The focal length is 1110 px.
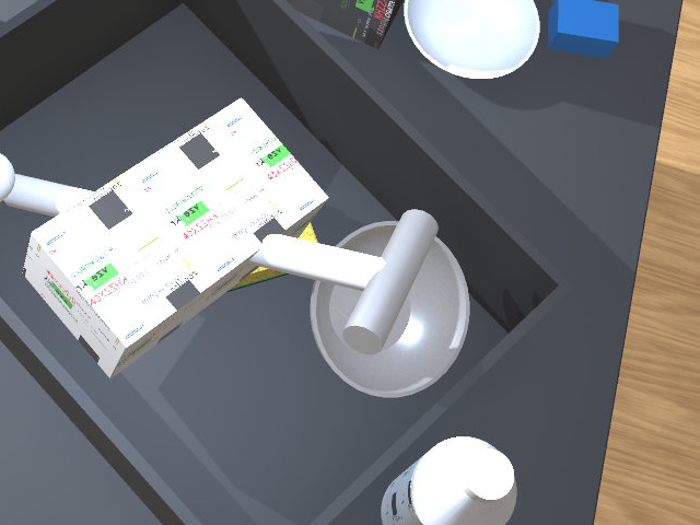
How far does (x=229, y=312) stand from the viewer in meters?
0.837

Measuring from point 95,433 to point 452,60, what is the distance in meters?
0.443

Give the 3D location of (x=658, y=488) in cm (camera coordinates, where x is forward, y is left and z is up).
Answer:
(157.7, -43.8, -32.1)

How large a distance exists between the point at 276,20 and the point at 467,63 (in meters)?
0.201

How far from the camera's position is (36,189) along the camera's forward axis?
79.9cm

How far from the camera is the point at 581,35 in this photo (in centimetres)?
94.8

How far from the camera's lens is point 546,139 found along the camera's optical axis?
3.078 ft

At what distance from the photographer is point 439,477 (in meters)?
0.682

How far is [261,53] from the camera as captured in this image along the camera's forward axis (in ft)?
2.866

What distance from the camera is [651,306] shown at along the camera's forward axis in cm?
167.4

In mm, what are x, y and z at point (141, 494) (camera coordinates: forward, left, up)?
(753, 142, -159)

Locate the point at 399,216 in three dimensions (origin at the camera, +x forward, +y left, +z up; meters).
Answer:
(0.878, -0.039, 0.037)

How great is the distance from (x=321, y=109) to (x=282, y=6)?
0.093 metres

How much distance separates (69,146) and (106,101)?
0.049 metres

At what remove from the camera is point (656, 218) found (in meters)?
1.729

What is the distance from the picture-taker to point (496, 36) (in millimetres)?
961

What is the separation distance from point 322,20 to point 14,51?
0.270 metres
